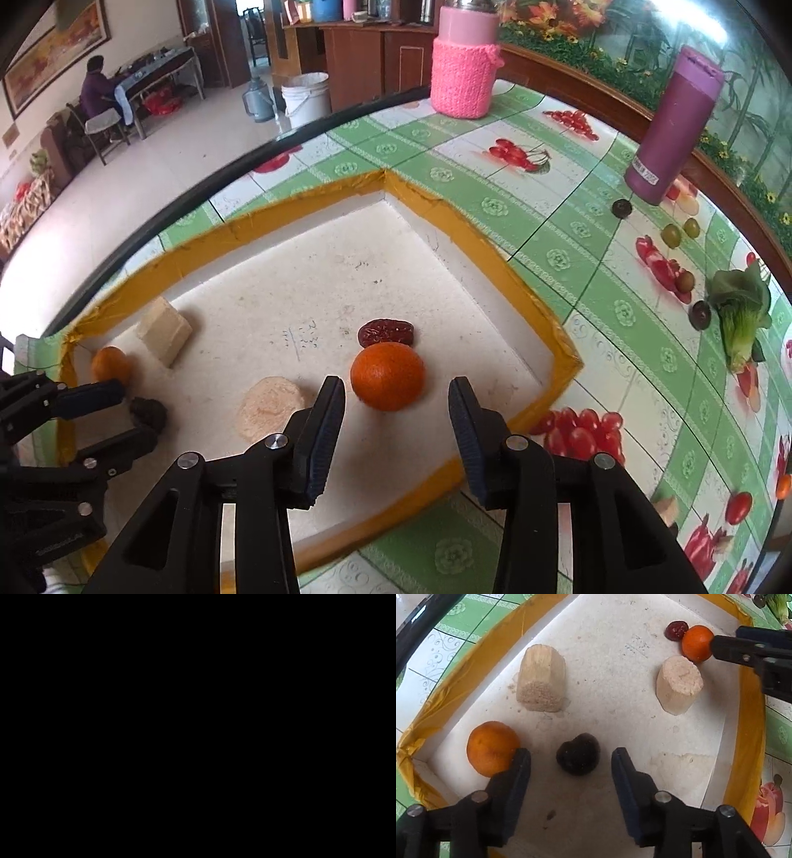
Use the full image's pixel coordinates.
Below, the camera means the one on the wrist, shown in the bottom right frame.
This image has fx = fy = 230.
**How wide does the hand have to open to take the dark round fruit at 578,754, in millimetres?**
26 mm.

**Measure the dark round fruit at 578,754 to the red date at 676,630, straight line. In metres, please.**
0.152 m.

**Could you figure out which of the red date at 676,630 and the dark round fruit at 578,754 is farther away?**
The red date.

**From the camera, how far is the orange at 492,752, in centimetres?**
11.1 cm.

